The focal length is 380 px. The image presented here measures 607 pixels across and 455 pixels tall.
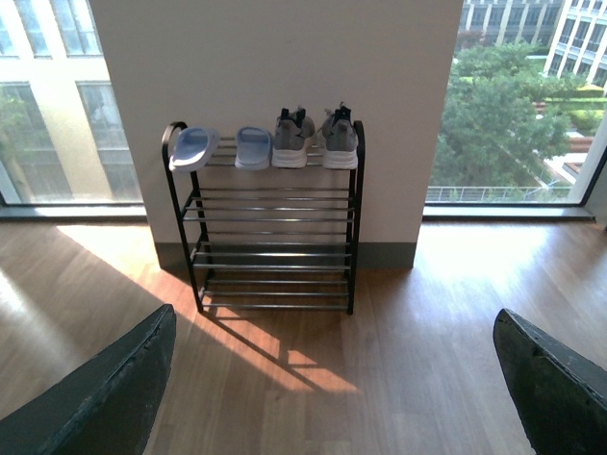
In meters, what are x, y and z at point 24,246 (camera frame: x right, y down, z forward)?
(-1.110, 0.077, 1.511)

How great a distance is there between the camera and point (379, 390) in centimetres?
93.6

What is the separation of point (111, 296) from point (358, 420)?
2.845 feet

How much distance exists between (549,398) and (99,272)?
1.494 metres

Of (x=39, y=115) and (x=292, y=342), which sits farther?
(x=39, y=115)

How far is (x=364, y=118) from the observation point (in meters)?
1.084

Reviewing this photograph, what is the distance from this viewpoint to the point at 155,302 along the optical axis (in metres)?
1.213

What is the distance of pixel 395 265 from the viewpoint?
1352 millimetres

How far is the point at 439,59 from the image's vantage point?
0.995 m

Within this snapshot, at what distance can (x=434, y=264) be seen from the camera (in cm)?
137.6

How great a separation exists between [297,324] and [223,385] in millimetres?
273

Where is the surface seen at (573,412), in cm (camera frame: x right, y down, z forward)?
(5.2, 3.6, 7.3)

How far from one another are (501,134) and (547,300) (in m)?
0.697

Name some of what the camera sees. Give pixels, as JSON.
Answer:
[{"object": "pillar", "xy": [274, 56]}, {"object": "shoe rack", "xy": [274, 234]}]

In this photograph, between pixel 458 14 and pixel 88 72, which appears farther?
pixel 88 72

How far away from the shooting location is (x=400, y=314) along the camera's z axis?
1.159 meters

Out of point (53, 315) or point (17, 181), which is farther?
point (17, 181)

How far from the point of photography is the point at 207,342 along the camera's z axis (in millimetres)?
1063
